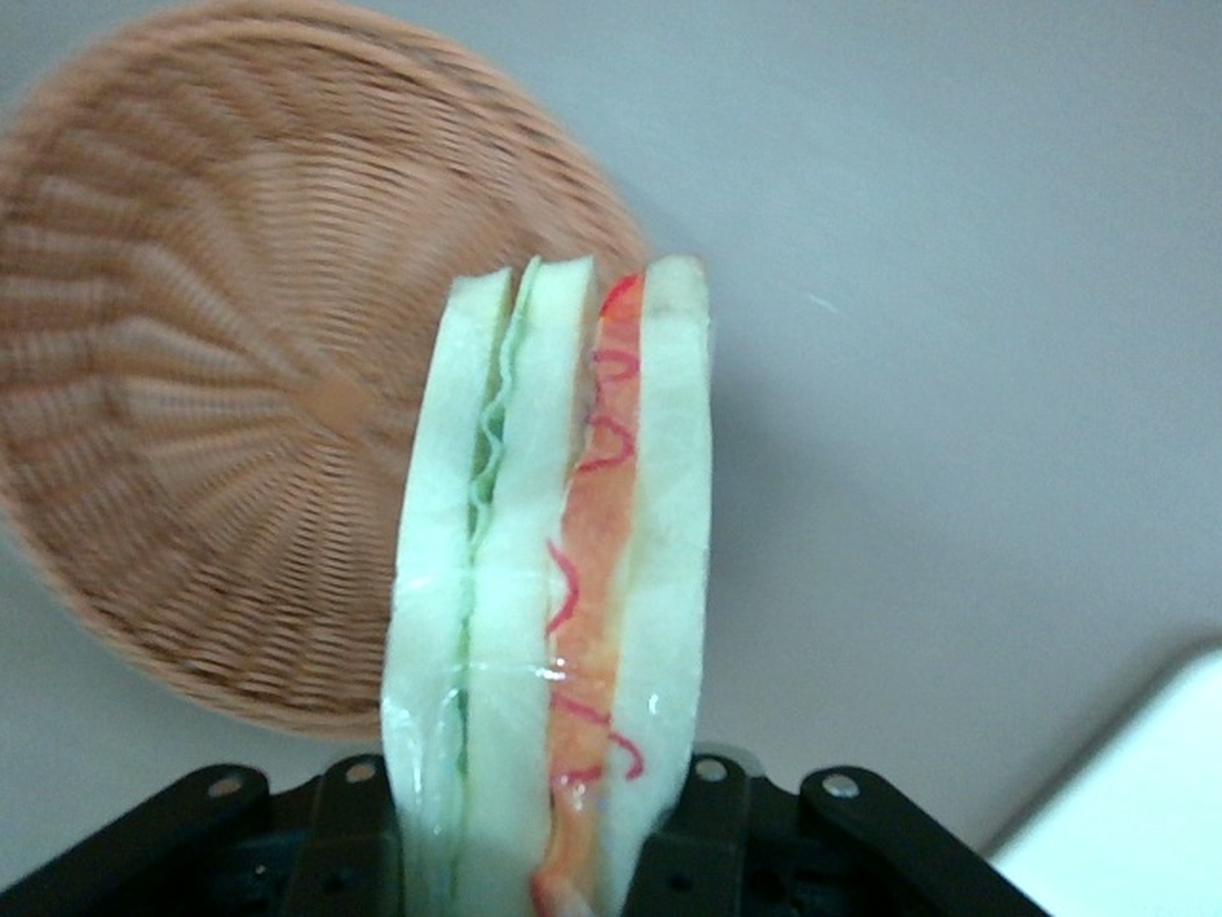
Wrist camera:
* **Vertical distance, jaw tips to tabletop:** 0.19 meters.
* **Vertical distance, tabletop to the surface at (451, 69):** 0.05 meters.
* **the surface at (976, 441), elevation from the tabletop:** 0.00 meters.
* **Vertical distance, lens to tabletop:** 0.33 meters.
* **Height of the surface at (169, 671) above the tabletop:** 0.06 meters.
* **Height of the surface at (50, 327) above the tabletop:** 0.03 meters.
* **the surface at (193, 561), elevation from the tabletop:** 0.02 meters.
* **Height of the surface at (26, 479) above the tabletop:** 0.05 meters.
